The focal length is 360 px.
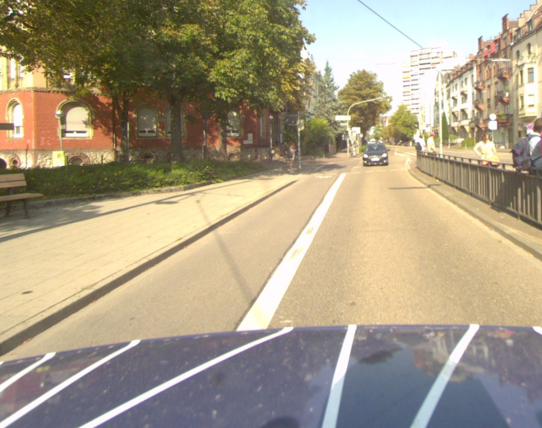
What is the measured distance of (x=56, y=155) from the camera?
24833mm

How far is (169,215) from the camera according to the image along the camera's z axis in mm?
9038

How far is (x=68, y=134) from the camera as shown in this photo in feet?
91.3

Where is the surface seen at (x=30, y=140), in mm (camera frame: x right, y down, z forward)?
(-15042, -5062, 26956)

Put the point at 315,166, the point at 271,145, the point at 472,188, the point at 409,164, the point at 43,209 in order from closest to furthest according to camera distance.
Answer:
1. the point at 472,188
2. the point at 43,209
3. the point at 409,164
4. the point at 315,166
5. the point at 271,145

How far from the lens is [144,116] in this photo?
1183 inches

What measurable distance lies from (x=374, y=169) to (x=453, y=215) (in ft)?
45.1

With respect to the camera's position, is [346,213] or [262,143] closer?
[346,213]

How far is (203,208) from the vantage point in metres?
9.79

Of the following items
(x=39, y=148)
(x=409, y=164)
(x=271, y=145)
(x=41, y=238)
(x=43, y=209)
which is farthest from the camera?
(x=271, y=145)

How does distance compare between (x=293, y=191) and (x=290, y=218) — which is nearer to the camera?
(x=290, y=218)

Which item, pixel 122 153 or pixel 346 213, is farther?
pixel 122 153

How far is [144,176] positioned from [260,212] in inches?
157

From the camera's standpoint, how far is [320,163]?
27910mm

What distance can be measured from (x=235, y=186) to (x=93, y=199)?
4899 millimetres

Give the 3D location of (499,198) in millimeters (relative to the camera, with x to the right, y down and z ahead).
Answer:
(4357, -214, 6219)

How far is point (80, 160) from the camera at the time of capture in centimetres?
2847

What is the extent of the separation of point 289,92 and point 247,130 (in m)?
7.89

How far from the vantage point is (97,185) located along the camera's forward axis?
1066 cm

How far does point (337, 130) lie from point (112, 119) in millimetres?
28290

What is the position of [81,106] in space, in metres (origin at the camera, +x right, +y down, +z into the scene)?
(-12.75, -7.69, 27.72)

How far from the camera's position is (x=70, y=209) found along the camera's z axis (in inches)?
388

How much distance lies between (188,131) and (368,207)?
2481 cm
